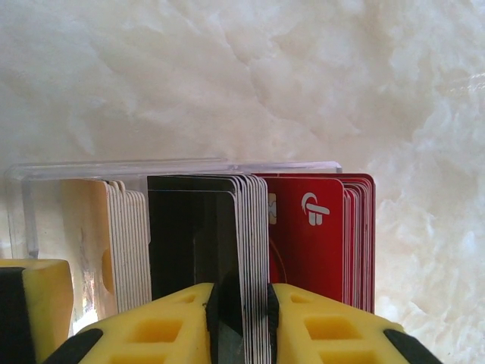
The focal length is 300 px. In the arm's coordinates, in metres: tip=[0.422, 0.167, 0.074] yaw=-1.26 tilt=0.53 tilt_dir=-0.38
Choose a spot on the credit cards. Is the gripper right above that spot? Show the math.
Credit cards: pixel (303, 227)
Spot straight below the gripper: (244, 297)
Gap right in the picture ≈ 0.018 m
Gap up in the picture ≈ 0.023 m
Picture right, in the arm's axes = (cos(yaw), sin(yaw)) = (cos(-1.26), sin(-1.26)) = (0.306, -0.952)
Picture up, in the arm's axes = (-sin(yaw), cos(yaw)) = (0.952, 0.306)
Move = gap right × picture right + gap up × picture up = 0.018 × (0.306, -0.952) + 0.023 × (0.952, 0.306) = (0.027, -0.010) m
Goal = tip + move = (0.422, 0.167) + (0.027, -0.010) = (0.449, 0.157) m
Length of the move = √(0.027² + (-0.010)²) = 0.029 m
Lined up (within 0.02 m)? 0.029 ≥ 0.02, so no
